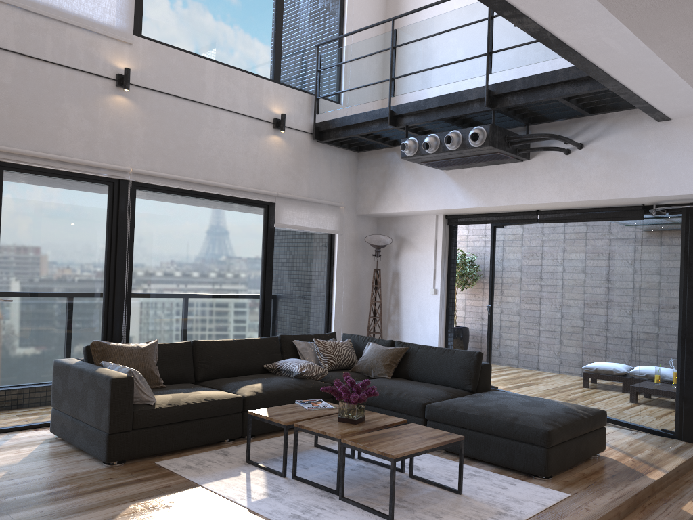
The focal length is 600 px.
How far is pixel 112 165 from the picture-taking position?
5020 millimetres

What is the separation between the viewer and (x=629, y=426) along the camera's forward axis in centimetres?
562

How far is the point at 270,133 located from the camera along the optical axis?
247 inches

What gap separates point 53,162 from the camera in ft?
15.5

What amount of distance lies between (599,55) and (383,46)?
9.45 feet

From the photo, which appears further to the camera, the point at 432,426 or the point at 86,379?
the point at 432,426

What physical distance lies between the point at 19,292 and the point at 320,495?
2.87m

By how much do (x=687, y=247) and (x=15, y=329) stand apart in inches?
219

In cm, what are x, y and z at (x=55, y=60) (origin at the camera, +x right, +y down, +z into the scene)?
(-229, -164, 472)

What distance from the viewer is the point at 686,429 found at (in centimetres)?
512

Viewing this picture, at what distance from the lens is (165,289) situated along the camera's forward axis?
18.1 ft

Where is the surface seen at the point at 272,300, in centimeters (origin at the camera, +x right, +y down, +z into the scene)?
(-80, 33, 644)

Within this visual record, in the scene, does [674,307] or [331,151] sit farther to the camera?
[331,151]

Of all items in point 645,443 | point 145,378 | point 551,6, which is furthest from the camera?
point 645,443

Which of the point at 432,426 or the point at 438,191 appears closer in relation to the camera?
the point at 432,426

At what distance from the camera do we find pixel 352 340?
20.3 ft

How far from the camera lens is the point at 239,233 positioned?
612 centimetres

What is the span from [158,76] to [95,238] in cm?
155

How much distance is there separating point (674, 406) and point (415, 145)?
10.8 ft

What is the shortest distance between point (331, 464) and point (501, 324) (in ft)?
12.2

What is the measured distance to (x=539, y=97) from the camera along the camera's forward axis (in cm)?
491

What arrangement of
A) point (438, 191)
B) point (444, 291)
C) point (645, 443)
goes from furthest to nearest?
point (444, 291) > point (438, 191) > point (645, 443)

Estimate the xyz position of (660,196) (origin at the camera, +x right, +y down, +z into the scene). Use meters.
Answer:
(2.55, -0.59, 4.87)
